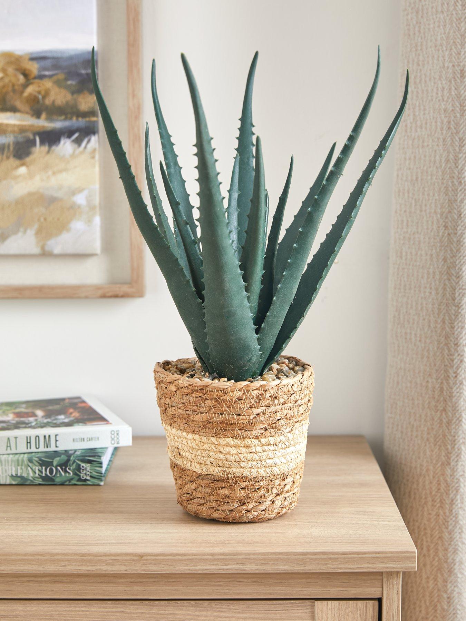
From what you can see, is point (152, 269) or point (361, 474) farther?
point (152, 269)

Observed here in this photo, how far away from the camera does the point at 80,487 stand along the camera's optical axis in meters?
0.73

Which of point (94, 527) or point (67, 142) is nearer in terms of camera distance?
point (94, 527)

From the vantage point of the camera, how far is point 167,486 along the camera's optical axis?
0.72 metres

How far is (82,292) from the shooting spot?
0.88 meters

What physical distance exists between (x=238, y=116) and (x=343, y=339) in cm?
41

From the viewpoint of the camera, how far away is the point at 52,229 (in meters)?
0.87

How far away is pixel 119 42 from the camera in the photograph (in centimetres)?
85

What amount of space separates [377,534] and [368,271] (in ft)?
1.49

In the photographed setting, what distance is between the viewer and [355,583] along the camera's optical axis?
0.56 meters

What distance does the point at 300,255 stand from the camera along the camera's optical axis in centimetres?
57

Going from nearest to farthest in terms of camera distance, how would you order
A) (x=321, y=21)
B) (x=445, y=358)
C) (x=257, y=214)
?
(x=257, y=214), (x=445, y=358), (x=321, y=21)

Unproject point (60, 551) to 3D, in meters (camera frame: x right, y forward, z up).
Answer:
(-0.18, 0.55, -0.25)

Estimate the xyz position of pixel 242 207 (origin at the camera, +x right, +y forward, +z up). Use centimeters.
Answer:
(1, 66, 13)

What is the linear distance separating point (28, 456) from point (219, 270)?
0.42m

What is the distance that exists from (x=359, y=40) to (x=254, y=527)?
75 cm

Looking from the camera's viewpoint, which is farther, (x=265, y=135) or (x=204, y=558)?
(x=265, y=135)

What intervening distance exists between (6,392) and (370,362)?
0.63 m

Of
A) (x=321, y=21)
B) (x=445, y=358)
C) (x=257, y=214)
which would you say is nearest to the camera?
(x=257, y=214)

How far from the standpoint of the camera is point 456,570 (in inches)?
28.2

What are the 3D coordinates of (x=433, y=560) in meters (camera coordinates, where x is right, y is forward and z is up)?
(0.28, 0.74, -0.34)

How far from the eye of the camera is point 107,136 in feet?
1.75

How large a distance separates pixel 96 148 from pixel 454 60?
538 millimetres
